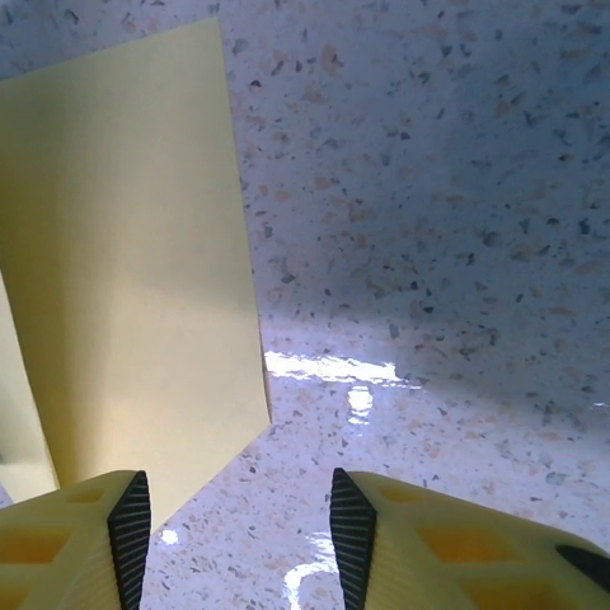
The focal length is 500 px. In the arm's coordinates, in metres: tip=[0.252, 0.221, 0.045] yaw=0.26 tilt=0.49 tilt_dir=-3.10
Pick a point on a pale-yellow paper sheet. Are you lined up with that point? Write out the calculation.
Pale-yellow paper sheet: pixel (74, 311)
Going straight down, the gripper lands at: (310, 400)
Offset right in the picture ≈ -0.078 m
Offset up in the picture ≈ 0.011 m
Picture right, in the arm's axes = (cos(yaw), sin(yaw)) = (cos(0.26), sin(0.26)) = (0.966, 0.257)
Picture up, in the arm's axes = (-sin(yaw), cos(yaw)) = (-0.257, 0.966)
Move = offset right · picture right + offset up · picture up = -0.078 · (0.966, 0.257) + 0.011 · (-0.257, 0.966) = (-0.078, -0.009) m
New position = tip + move = (0.252, 0.221) + (-0.078, -0.009) = (0.174, 0.212) m
Distance to move = √((-0.078)² + (-0.009)²) = 0.079 m
Lined up (within 0.02 m)? 0.079 ≥ 0.02, so no
